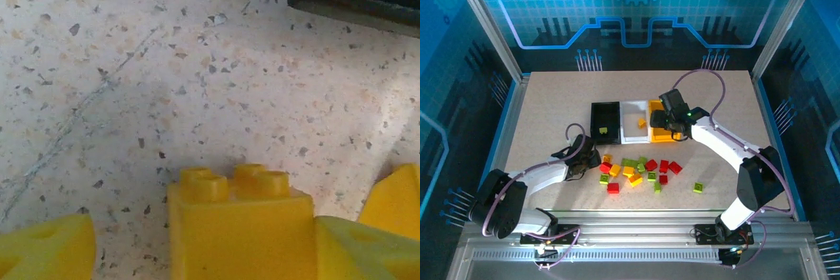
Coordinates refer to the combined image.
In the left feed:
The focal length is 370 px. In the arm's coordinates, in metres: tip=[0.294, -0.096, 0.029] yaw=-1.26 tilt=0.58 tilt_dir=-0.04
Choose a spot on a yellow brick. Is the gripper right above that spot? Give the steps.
Yellow brick: at (241, 252)
Where the gripper would land: (201, 234)
Error right in the picture ~ 0.007 m
Error up in the picture ~ -0.002 m
Picture right, in the arm's axes = (cos(yaw), sin(yaw)) = (cos(-1.26), sin(-1.26)) = (0.306, -0.952)
Picture up, in the arm's axes = (-sin(yaw), cos(yaw)) = (0.952, 0.306)
Move = error right * picture right + error up * picture up = 0.007 * (0.306, -0.952) + (-0.002) * (0.952, 0.306) = (0.000, -0.007) m
New position = tip + move = (0.294, -0.096) + (0.000, -0.007) = (0.294, -0.103) m
Distance to move = sqrt(0.000**2 + (-0.007)**2) = 0.007 m
Lined up (within 0.02 m)? 0.007 < 0.02, so yes
